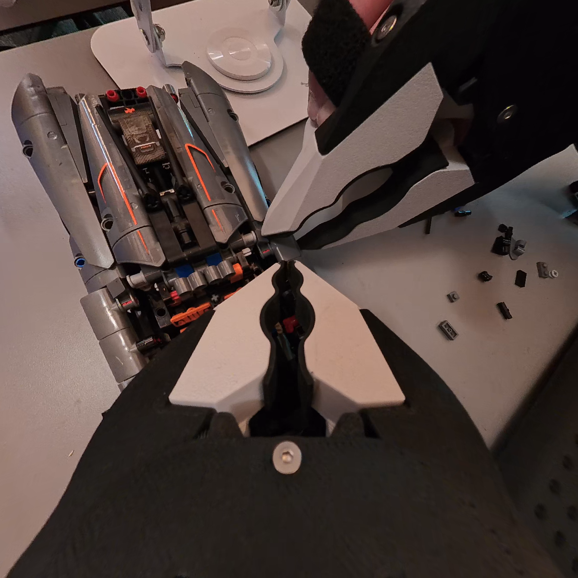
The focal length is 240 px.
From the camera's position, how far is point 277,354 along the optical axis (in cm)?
13.8

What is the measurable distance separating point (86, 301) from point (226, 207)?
8.6 centimetres

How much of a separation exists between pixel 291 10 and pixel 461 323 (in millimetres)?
378

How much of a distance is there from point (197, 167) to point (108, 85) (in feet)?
0.57

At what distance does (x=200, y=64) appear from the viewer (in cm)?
22.5

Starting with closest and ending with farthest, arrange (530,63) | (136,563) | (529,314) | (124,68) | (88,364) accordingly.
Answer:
(136,563), (530,63), (88,364), (124,68), (529,314)

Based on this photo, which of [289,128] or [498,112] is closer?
[498,112]

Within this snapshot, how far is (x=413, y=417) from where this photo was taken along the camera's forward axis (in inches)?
2.35

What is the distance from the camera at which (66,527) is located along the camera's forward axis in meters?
0.04

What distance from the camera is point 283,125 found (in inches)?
9.11

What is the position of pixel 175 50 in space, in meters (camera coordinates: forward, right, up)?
(0.225, -0.105, 0.222)

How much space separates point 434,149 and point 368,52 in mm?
55

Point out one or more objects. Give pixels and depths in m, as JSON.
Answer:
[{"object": "black perforated mat", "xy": [547, 469], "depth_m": 0.180}, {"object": "grey lego car", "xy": [125, 187], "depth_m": 0.121}, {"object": "pale table", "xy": [47, 344], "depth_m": 0.159}]

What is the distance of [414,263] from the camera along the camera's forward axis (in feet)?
0.74

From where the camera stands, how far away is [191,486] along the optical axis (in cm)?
4.5

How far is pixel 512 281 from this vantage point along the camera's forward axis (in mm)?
242

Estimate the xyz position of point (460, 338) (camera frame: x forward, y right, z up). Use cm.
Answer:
(21.7, 15.3, -4.4)

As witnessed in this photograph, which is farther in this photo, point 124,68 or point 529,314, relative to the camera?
point 529,314
